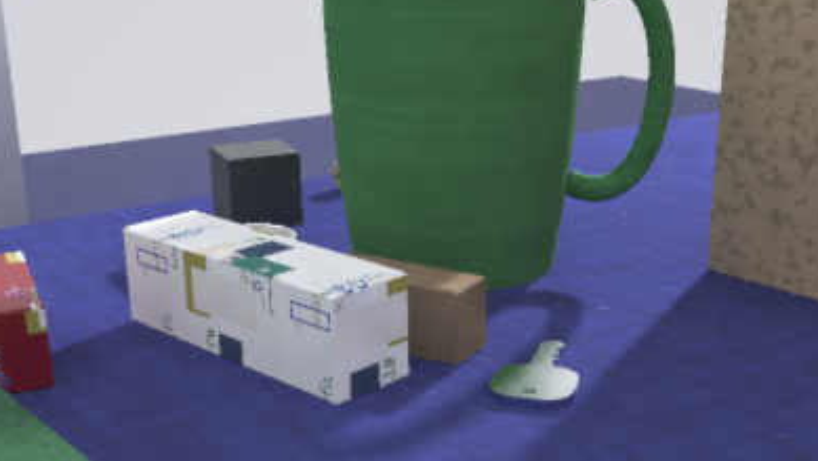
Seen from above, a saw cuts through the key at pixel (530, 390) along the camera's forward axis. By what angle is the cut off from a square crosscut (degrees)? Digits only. 73
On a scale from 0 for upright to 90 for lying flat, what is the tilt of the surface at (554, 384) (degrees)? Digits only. 90
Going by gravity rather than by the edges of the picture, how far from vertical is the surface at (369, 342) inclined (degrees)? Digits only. 0
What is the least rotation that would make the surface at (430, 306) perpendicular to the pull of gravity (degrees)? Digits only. 90
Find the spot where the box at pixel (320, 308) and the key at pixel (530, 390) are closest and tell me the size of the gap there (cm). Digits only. 2.6
